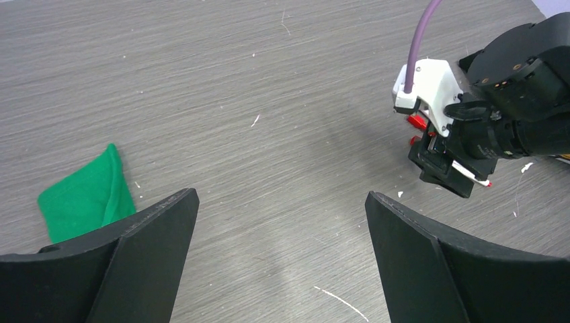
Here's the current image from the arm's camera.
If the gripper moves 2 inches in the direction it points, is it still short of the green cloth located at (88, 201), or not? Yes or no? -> Yes.
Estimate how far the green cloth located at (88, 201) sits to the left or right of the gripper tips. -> Estimate: 238 millimetres to the left.
